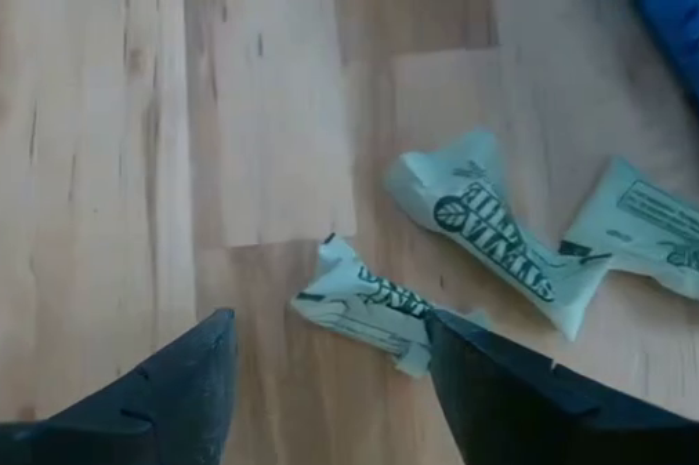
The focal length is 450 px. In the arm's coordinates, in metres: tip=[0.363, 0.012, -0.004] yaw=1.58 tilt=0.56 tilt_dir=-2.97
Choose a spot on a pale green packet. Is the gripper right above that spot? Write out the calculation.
Pale green packet: at (354, 302)
Spot straight below the gripper: (339, 326)
Gap right in the image ~ 0.003 m
Gap up in the image ~ 0.005 m
Image right, in the arm's axes = (cos(yaw), sin(yaw)) = (cos(1.58), sin(1.58)) = (-0.009, 1.000)
Image up, in the arm's axes = (-sin(yaw), cos(yaw)) = (-1.000, -0.009)
Move = gap right * image right + gap up * image up = 0.003 * (-0.009, 1.000) + 0.005 * (-1.000, -0.009) = (-0.005, 0.003) m
Goal = tip + move = (0.363, 0.012) + (-0.005, 0.003) = (0.358, 0.015) m
Length of the move = sqrt((-0.005)**2 + 0.003**2) = 0.006 m
Lined up (within 0.02 m)? 0.006 < 0.02, so yes
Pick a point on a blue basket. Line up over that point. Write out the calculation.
Blue basket: at (690, 22)
Spot straight below the gripper: (339, 326)
Gap right in the image ~ 0.087 m
Gap up in the image ~ 0.072 m
Image right, in the arm's axes = (cos(yaw), sin(yaw)) = (cos(1.58), sin(1.58)) = (-0.009, 1.000)
Image up, in the arm's axes = (-sin(yaw), cos(yaw)) = (-1.000, -0.009)
Move = gap right * image right + gap up * image up = 0.087 * (-0.009, 1.000) + 0.072 * (-1.000, -0.009) = (-0.073, 0.086) m
Goal = tip + move = (0.363, 0.012) + (-0.073, 0.086) = (0.290, 0.098) m
Length of the move = sqrt((-0.073)**2 + 0.086**2) = 0.113 m
Lined up to begin with (within 0.02 m)? 0.113 >= 0.02, so no
